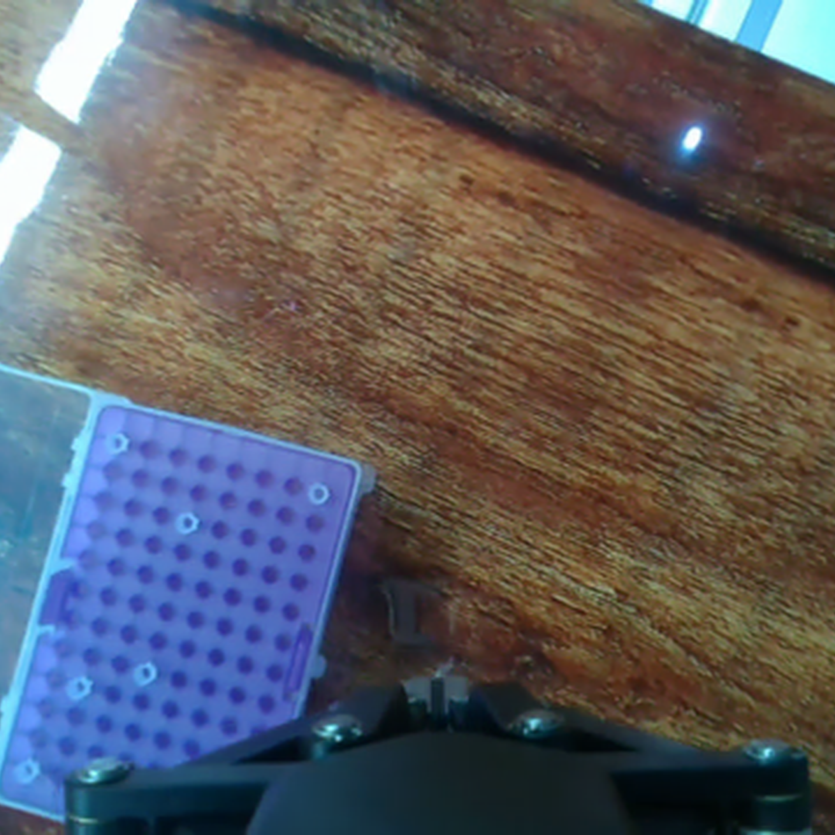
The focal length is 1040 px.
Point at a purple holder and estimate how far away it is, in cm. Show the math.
Location: (168, 664)
Edge pixels: (41, 595), (318, 671)
Span in the image = sqrt((318 - 41)^2 + (671 - 595)^2) = 287 px
Actual span: about 8.5 cm
Distance = focal length * actual span / span in the image = 1040 * 8.5 / 287 = 30.8 cm
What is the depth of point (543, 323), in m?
0.35
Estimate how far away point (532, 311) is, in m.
0.35
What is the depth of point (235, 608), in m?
0.31
